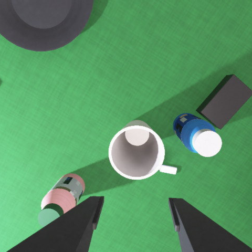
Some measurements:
- Is the tool tip left of the bottle located at x=197, y=134?
(A) No
(B) Yes
- B
- Tell me how to nudge the arm so it's aiming right at the block located at x=224, y=101.
(A) right: 13 centimetres, up: 5 centimetres
(B) left: 13 centimetres, up: 5 centimetres
(C) left: 13 centimetres, down: 5 centimetres
(D) right: 13 centimetres, down: 5 centimetres
- A
- Can you tell me the distance from the gripper's fingers to the cup?
(A) 19 centimetres
(B) 38 centimetres
- A
